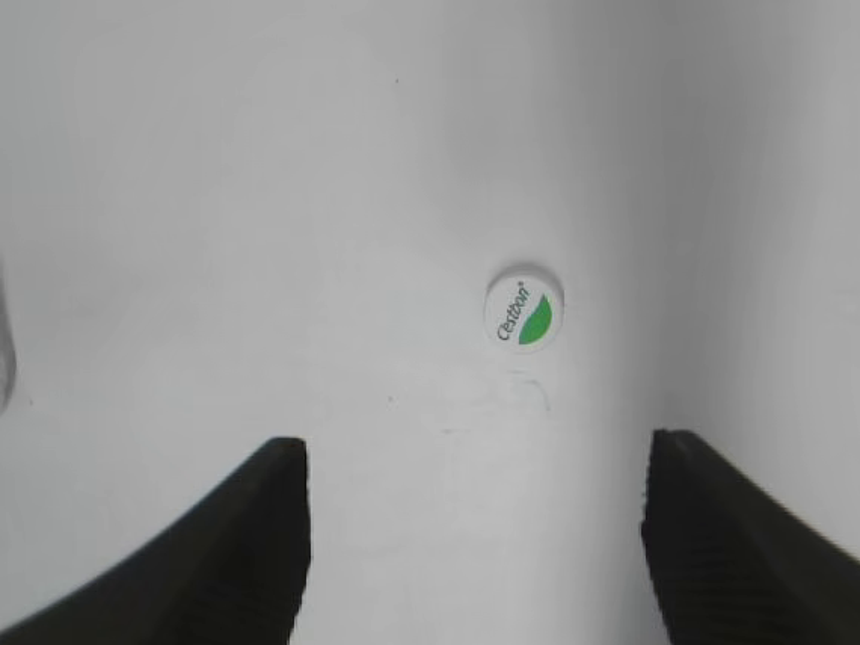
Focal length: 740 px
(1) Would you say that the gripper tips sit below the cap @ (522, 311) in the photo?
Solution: yes
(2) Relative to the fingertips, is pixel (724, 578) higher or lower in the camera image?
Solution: lower
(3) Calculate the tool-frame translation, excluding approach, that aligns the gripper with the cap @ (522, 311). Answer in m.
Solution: 0.020 meters right, then 0.036 meters down
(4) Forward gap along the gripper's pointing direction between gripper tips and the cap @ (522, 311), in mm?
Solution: 161 millimeters
